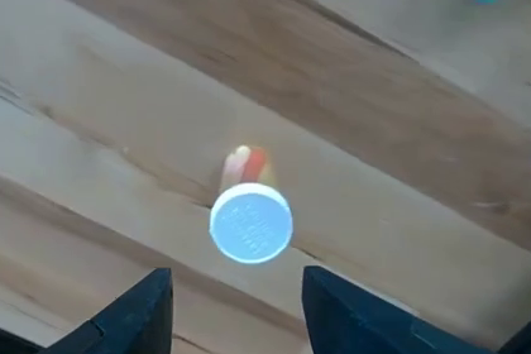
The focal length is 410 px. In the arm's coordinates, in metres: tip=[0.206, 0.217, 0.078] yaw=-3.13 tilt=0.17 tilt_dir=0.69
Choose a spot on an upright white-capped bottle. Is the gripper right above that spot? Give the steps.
Upright white-capped bottle: at (250, 223)
Where the gripper would land: (248, 243)
Offset right in the picture ≈ 0.000 m
Offset up in the picture ≈ 0.007 m
Picture right, in the arm's axes = (cos(yaw), sin(yaw)) = (cos(-3.13), sin(-3.13)) = (-1.000, -0.012)
Picture up, in the arm's axes = (-sin(yaw), cos(yaw)) = (0.012, -1.000)
Move = offset right × picture right + offset up × picture up = 0.000 × (-1.000, -0.012) + 0.007 × (0.012, -1.000) = (0.000, -0.007) m
Goal = tip + move = (0.206, 0.217) + (0.000, -0.007) = (0.206, 0.210) m
Distance to move = √(0.000² + (-0.007)²) = 0.007 m
Lined up (within 0.02 m)? 0.007 < 0.02, so yes
